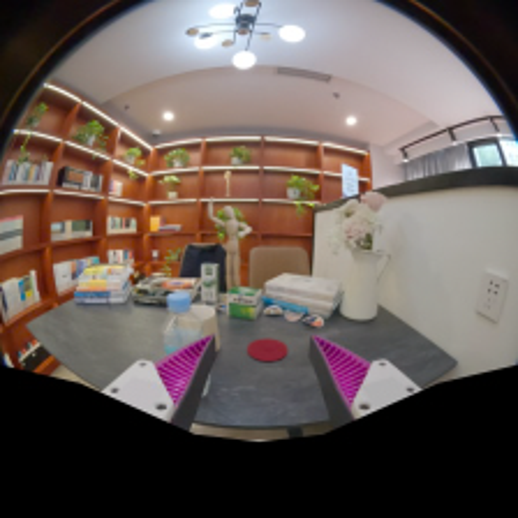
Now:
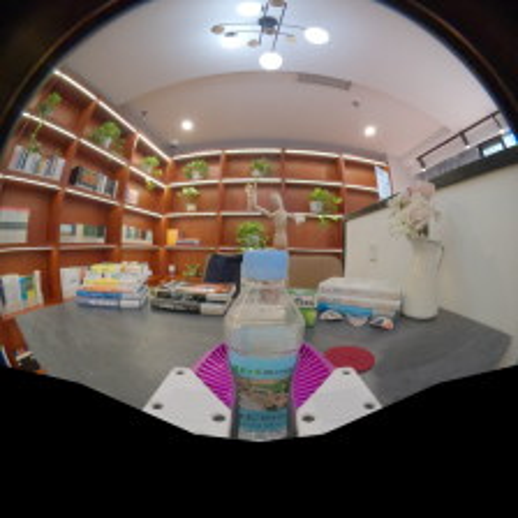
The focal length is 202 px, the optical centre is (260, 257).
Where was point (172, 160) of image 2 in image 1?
[154, 149]
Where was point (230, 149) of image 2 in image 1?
[210, 137]
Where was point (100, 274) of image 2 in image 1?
[91, 276]
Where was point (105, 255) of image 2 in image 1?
[92, 247]
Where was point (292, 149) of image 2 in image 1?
[272, 136]
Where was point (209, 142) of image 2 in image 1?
[190, 130]
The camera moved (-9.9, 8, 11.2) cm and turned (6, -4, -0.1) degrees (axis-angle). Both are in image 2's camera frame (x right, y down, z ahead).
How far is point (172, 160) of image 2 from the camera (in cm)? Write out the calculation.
In image 1: (154, 149)
Lens distortion: too large to triangulate
Estimated depth ≈ 248.7 cm
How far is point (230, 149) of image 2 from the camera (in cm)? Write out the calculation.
In image 1: (210, 137)
Lens distortion: too large to triangulate
Estimated depth ≈ 241.4 cm
